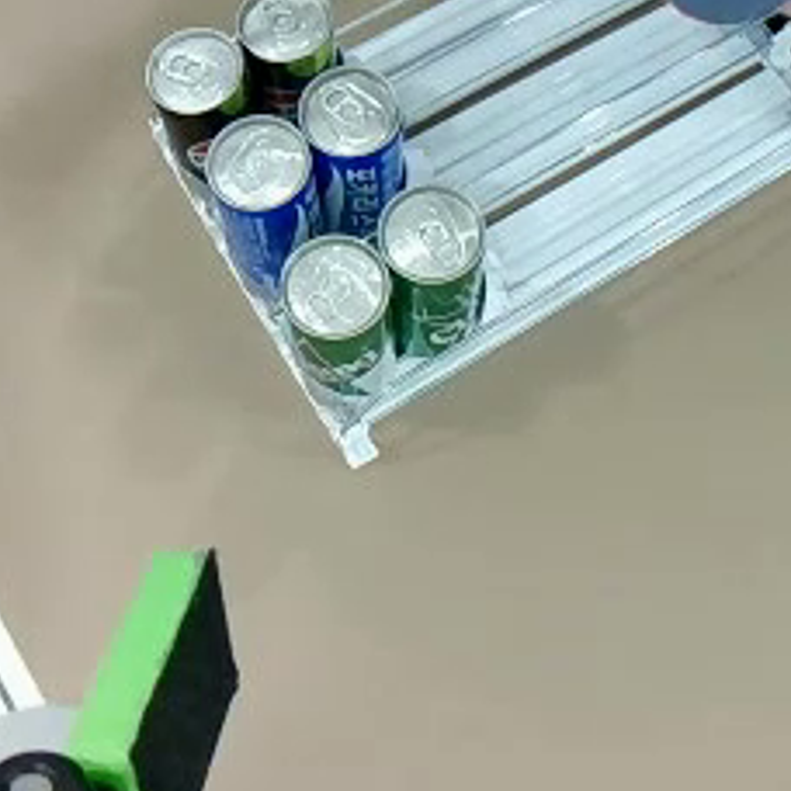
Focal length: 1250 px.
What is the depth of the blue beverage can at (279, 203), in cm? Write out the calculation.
Actual span ≈ 4.9 cm
Edges: (218, 216), (314, 197)
Apparent span = √((314 - 218)² + (216 - 197)²) = 98 px
Depth = focal length × actual span / apparent span = 1250 × 4.9 / 98 = 62.5 cm
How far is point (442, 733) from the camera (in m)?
0.633
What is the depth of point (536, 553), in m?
0.675
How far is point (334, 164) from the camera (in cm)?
61.0
